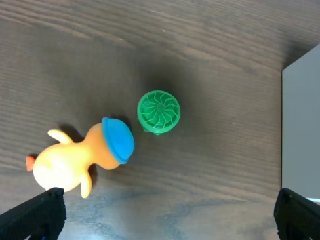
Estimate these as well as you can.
How far to the side of the end effector does the yellow-orange duck toy near 80,163 lie (centimeters)?
Answer: Left 8.6 centimetres.
What side-to-side motion aligns the claw with the green ribbed disc near 159,112 (centimeters)?
Answer: Left 0.8 centimetres.
How far must the arm move sideways so the gripper is aligned with the container near 314,122 (centimeters)?
Answer: Right 17.0 centimetres.
Forward distance along the approach axis, fingertips to the green ribbed disc near 159,112 (centimeters)?
Answer: Roughly 16.7 centimetres.
Tell me how far into the scene the container near 314,122 sits, measured from the camera. Measure in centimeters.
Answer: Roughly 25.0 centimetres.
How much reach is still needed along the approach axis to get level with the yellow-orange duck toy near 80,163 (centimeters)?
Answer: Roughly 11.1 centimetres.
